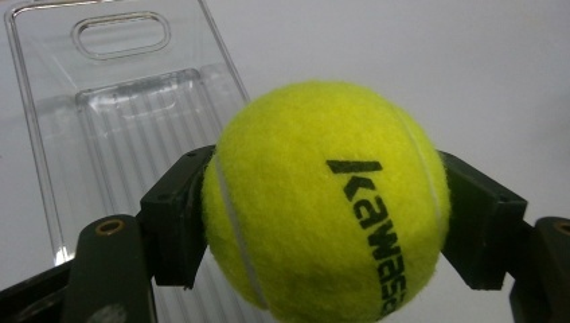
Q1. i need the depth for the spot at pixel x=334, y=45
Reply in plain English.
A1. The spot at pixel x=334, y=45 sits 292 mm from the camera.

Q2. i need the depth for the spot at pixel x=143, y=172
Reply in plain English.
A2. The spot at pixel x=143, y=172 sits 207 mm from the camera.

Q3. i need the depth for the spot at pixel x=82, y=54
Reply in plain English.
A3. The spot at pixel x=82, y=54 sits 230 mm from the camera.

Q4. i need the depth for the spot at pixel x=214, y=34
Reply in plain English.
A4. The spot at pixel x=214, y=34 sits 265 mm from the camera.

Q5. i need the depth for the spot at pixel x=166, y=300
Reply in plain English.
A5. The spot at pixel x=166, y=300 sits 181 mm from the camera.

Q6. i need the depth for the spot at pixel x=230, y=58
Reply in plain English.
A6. The spot at pixel x=230, y=58 sits 259 mm from the camera.

